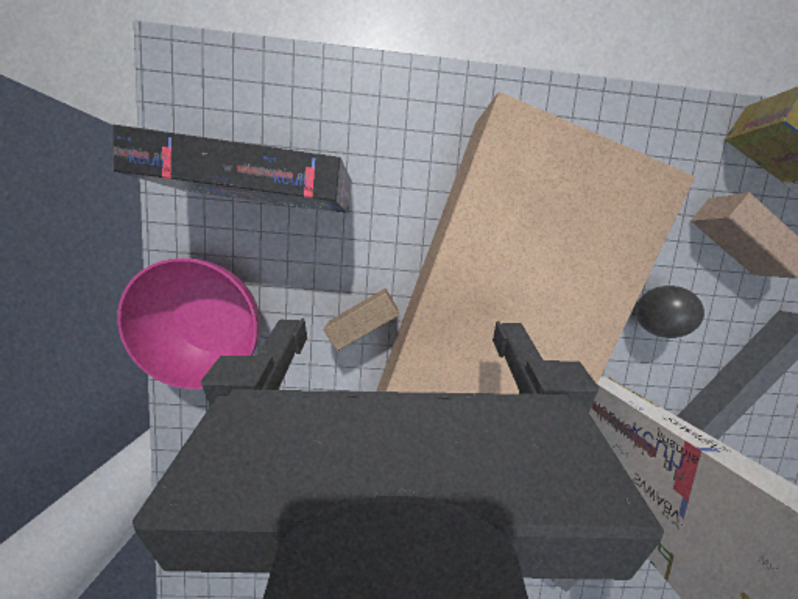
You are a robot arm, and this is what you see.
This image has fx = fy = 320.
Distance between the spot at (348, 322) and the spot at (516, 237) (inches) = 5 inches
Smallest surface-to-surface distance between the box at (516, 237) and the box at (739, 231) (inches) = 2 inches
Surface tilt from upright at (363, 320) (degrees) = 90°
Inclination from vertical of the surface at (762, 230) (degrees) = 90°
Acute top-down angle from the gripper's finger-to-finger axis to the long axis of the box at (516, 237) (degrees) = 71°
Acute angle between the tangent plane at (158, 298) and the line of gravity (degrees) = 36°
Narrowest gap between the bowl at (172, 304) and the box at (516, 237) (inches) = 4 inches
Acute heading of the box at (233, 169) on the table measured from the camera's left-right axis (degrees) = 7°
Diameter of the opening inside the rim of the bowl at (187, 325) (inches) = 3 inches
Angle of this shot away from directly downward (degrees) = 10°
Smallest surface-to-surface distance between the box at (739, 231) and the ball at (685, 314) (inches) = 2 inches
